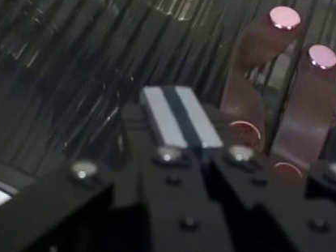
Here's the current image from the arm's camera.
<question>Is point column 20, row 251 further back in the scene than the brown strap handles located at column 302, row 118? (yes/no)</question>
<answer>no</answer>
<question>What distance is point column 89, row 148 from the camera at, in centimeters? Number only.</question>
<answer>28.1</answer>
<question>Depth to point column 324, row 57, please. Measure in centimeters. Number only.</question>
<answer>31.4</answer>
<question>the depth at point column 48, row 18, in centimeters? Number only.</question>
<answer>31.4</answer>
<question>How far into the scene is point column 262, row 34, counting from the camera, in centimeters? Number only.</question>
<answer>30.7</answer>
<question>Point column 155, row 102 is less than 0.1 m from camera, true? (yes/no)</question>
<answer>no</answer>
